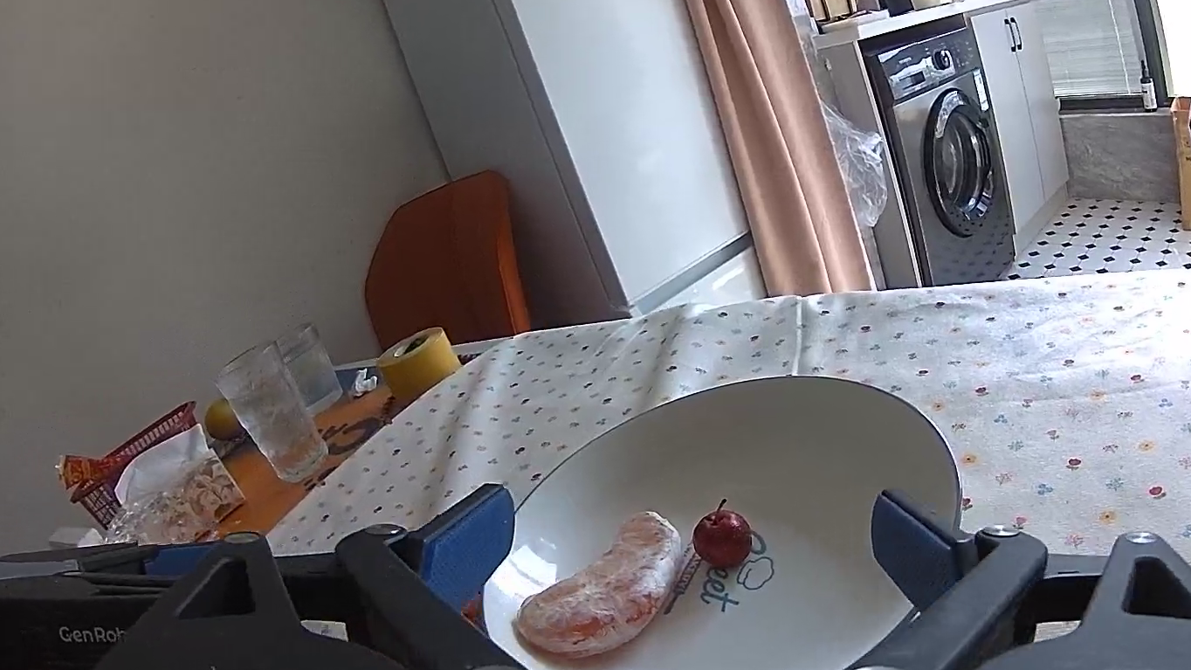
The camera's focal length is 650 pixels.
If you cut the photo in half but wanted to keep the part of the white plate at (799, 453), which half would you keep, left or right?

right

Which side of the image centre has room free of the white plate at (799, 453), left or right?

left

